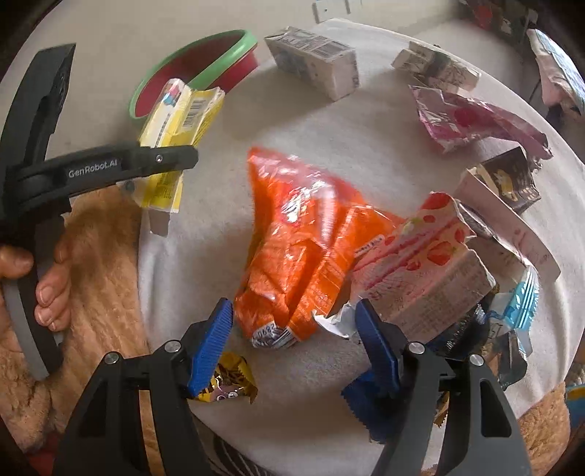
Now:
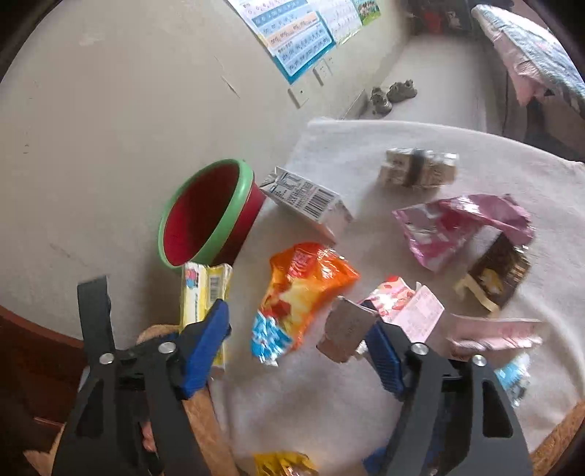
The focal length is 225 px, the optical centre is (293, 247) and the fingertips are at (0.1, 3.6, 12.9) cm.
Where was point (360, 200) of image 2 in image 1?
[371, 76]
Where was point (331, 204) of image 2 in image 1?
[344, 52]
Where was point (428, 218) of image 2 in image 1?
[443, 103]
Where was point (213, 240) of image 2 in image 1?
[201, 77]
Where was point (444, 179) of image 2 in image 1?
[465, 82]
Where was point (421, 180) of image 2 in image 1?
[441, 74]
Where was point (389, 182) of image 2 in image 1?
[406, 66]
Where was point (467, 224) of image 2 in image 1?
[481, 126]
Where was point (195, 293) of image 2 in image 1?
[168, 113]
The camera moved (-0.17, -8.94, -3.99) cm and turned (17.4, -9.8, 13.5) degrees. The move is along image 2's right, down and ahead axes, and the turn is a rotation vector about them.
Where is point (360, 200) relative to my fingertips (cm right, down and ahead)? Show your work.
In image 1: (371, 76)
Lens distortion: too large to triangulate
Depth by eye ≈ 26.2 cm
Right of the camera ≈ 8.2 cm
Down from the camera ≈ -5.6 cm
Offset = (right, down, depth) - fingertips = (8.2, -5.6, 26.2) - (0.1, 3.6, 12.9) = (8.1, -9.2, 13.3) cm
Between the fingers? no
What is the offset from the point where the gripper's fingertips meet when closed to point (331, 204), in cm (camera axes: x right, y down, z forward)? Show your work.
In image 1: (344, 52)
Lens distortion: too large to triangulate
Depth by eye ≈ 21.5 cm
Right of the camera = (x - centre x) * depth / focal length = (331 - 293) * 21.5 / 225 = 3.6 cm
Down from the camera = (y - centre y) * depth / focal length = (204 - 247) * 21.5 / 225 = -4.1 cm
Offset = (right, down, depth) - fingertips = (3.6, -4.1, 21.5) - (0.1, 3.6, 12.9) = (3.5, -7.7, 8.6) cm
Between the fingers? no
